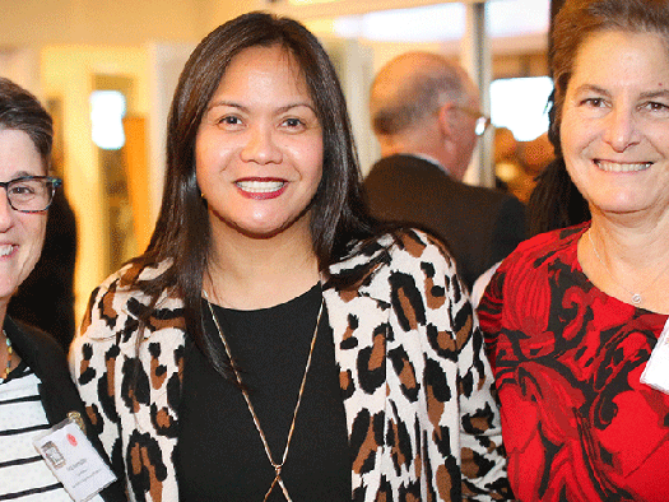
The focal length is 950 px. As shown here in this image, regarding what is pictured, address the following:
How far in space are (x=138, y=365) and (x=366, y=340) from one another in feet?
1.65

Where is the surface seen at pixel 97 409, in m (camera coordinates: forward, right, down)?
(2.05, -0.52, 0.35)

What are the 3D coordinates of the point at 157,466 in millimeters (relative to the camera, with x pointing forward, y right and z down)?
(1956, -369, 450)

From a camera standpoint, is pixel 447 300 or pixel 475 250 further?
pixel 475 250

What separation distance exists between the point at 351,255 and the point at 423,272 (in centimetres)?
17

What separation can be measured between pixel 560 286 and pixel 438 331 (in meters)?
0.27

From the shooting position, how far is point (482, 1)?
5851 mm

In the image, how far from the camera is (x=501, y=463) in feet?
7.02

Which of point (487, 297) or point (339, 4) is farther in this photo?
point (339, 4)

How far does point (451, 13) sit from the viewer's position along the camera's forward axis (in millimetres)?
5973

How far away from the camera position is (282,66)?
2038 millimetres

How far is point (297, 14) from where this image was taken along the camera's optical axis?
6.27 m

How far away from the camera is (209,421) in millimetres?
2011

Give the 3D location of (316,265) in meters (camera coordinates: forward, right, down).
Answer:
(2.18, -0.04, 0.03)

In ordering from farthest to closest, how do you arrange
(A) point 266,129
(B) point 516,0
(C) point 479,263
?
1. (B) point 516,0
2. (C) point 479,263
3. (A) point 266,129

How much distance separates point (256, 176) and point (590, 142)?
2.22ft

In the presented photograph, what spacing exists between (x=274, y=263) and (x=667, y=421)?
2.88 feet

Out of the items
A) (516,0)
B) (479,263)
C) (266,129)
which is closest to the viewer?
(266,129)

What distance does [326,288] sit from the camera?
2.10 metres

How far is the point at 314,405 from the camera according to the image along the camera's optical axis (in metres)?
2.01

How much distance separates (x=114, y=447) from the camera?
2050 millimetres

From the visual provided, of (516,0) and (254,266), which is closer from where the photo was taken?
(254,266)

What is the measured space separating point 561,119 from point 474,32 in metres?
4.02
